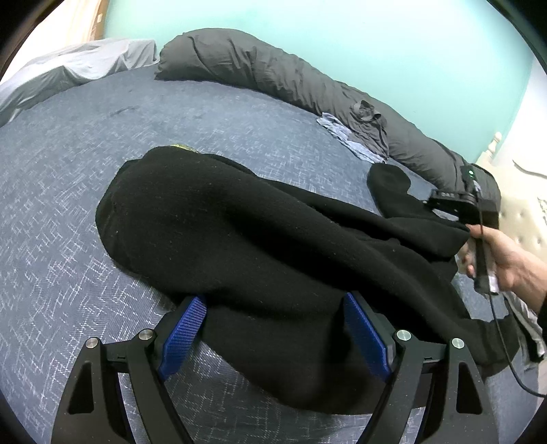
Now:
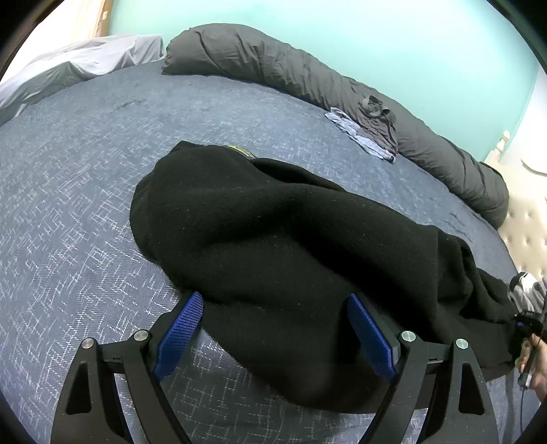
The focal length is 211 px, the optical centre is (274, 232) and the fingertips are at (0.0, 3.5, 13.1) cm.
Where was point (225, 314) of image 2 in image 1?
[223, 321]
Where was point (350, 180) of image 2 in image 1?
[341, 187]
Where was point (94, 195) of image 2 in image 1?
[91, 206]
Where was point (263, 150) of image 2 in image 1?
[255, 159]
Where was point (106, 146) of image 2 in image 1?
[101, 155]
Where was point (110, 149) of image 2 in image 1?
[105, 159]
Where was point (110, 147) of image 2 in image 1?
[105, 156]
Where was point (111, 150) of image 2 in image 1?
[106, 160]
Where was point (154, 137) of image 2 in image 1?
[148, 146]
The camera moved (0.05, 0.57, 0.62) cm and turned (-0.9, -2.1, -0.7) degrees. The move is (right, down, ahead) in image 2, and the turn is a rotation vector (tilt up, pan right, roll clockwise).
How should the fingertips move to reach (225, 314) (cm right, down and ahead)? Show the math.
Same point in image 1: (223, 321)
Lens distortion: small
Without the rotation = (223, 321) rotated by (0.9, 2.1, 0.7) degrees = (230, 316)
Parallax in x = 230 - 225 = 5 px, too small to triangulate
Estimated depth ≈ 11.8 cm
Right of the camera ≈ -3.0 cm
Down from the camera ≈ 5.0 cm
From the fingertips = (right, down, depth) - fingertips = (-3.0, 5.0, 11.8) - (0.0, 3.5, 13.1) = (-3.0, 1.5, -1.3) cm
Between the fingers? maybe
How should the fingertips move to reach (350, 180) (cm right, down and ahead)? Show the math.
Same point in image 1: (341, 187)
Lens distortion: small
Without the rotation = (341, 187) rotated by (0.9, 2.1, 0.7) degrees = (350, 184)
Parallax in y = 184 - 180 = 4 px, too small to triangulate
Estimated depth ≈ 32.2 cm
Right of the camera ≈ 12.4 cm
Down from the camera ≈ -8.4 cm
From the fingertips = (right, down, depth) - fingertips = (12.4, -8.4, 32.2) - (0.0, 3.5, 13.1) = (12.4, -11.9, 19.1) cm
Between the fingers? no
